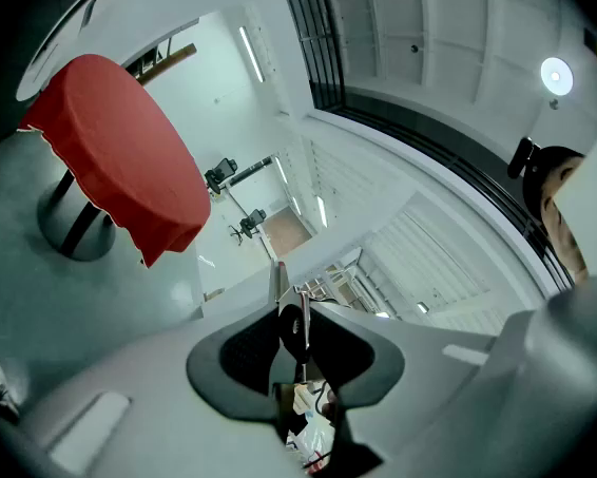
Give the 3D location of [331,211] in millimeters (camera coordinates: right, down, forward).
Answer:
(980, -802, 4583)

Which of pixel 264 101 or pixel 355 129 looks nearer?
pixel 355 129

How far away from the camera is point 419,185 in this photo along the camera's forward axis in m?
1.41

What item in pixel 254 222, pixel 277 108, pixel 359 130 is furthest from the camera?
pixel 254 222

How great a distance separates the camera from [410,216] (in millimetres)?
2042

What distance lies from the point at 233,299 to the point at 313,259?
0.75 meters

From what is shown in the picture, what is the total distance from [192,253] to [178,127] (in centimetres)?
296.2

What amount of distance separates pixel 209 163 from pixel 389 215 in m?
4.02

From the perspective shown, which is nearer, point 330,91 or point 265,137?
point 330,91

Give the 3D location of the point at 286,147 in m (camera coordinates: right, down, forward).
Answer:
(-0.324, -2.600, 4.079)

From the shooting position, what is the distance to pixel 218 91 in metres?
2.23

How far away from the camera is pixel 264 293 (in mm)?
1206

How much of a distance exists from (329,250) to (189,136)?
377.3cm

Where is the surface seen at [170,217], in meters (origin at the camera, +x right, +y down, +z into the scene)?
(-0.426, -0.066, 0.435)

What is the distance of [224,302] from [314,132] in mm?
2709

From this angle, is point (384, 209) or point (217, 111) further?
point (217, 111)

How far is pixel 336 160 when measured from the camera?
2.91 m

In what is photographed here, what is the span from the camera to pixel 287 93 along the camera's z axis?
206.9 centimetres

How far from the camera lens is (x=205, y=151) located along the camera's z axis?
10.115 ft

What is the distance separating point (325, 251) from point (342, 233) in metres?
0.21

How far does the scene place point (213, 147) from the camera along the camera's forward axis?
122.51 inches

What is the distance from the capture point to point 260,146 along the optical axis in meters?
3.68

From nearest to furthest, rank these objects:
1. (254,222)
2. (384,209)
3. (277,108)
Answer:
(384,209), (277,108), (254,222)
